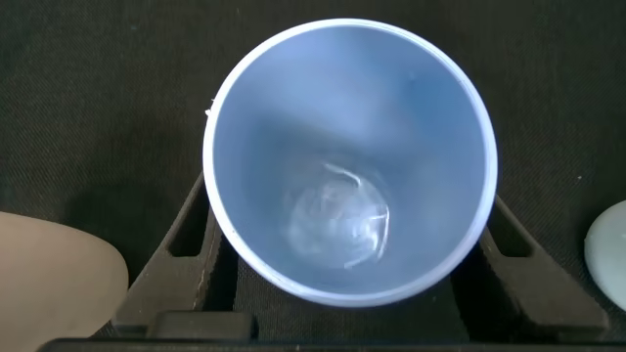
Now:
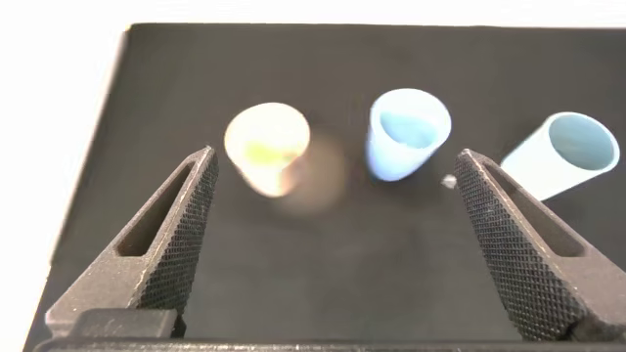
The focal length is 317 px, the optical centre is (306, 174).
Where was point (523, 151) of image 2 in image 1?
out of view
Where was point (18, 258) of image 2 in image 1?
out of view
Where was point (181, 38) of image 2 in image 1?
out of view
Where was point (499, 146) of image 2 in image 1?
[588, 168]
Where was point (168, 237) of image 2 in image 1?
on the gripper
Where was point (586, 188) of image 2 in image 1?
out of view
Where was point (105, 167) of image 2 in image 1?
out of view
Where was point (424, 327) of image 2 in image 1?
out of view
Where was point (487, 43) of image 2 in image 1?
out of view
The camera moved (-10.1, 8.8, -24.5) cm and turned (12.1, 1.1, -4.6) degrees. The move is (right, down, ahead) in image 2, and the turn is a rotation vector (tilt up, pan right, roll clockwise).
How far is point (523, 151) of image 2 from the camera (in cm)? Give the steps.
Same point in image 1: out of view, so can't triangulate
Depth by eye ≈ 35.4 cm
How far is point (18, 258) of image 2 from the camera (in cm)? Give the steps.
Same point in image 1: out of view, so can't triangulate
Depth by eye ≈ 36.3 cm
